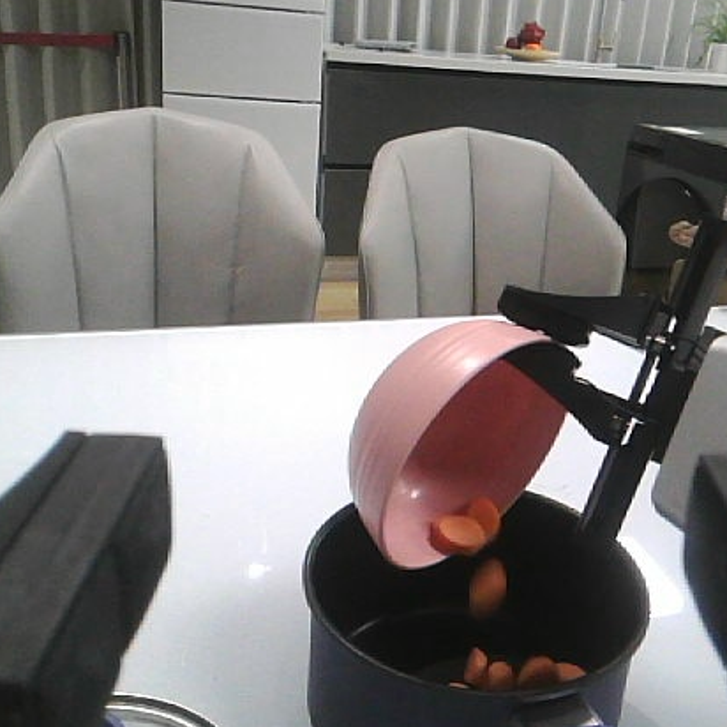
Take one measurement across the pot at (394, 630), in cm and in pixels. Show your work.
Physical size ~ 15.2 cm
Edge pixels: (311, 630), (645, 626)
Size in pixels = sqrt((645 - 311)**2 + (630 - 626)**2) = 334 px
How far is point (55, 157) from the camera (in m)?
1.296
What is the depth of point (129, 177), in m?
1.360
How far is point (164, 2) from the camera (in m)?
3.047
